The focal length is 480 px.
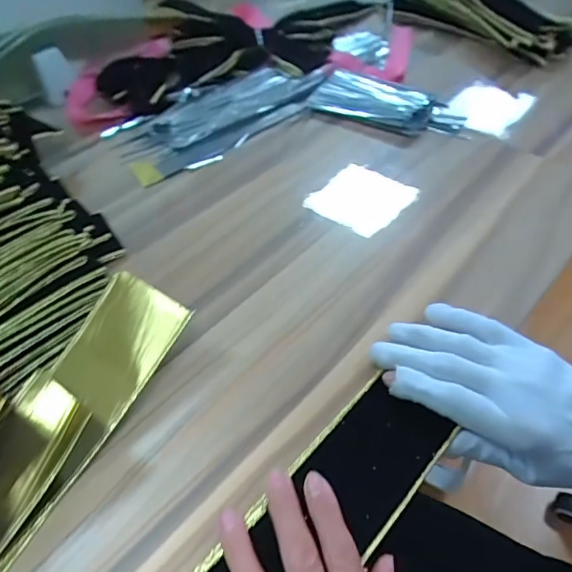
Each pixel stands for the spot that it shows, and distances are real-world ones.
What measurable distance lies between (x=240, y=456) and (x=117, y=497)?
3.00 inches

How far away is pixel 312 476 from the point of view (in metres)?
0.266

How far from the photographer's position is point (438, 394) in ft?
0.965

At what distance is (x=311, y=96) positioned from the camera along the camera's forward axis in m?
0.570

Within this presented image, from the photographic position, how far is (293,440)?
302 mm

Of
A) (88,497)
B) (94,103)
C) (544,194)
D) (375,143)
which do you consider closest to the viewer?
(88,497)

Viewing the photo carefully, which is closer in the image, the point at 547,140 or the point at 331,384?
the point at 331,384

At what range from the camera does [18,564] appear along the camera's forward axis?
0.262 m

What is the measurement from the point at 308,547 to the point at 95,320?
0.637 ft

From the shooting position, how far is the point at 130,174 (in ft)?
1.750

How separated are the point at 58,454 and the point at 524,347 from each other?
0.961 ft

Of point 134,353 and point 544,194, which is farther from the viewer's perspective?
point 544,194

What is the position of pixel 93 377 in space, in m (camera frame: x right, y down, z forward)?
(-0.123, 0.059, 0.308)

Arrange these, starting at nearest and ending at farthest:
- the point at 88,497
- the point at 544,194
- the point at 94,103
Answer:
1. the point at 88,497
2. the point at 544,194
3. the point at 94,103

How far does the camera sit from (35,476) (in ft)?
0.890

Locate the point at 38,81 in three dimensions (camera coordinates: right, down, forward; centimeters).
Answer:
(-32.5, -26.9, 63.0)

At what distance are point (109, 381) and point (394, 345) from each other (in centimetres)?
18.8

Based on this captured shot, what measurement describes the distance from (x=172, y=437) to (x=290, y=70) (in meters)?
0.496

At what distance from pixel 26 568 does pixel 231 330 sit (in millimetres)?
182

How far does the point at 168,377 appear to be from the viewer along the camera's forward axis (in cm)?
33.2

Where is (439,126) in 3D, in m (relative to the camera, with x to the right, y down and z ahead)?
(0.162, -0.167, 0.503)

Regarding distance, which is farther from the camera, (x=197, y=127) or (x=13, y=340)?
(x=197, y=127)

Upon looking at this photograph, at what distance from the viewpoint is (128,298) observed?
1.063 ft
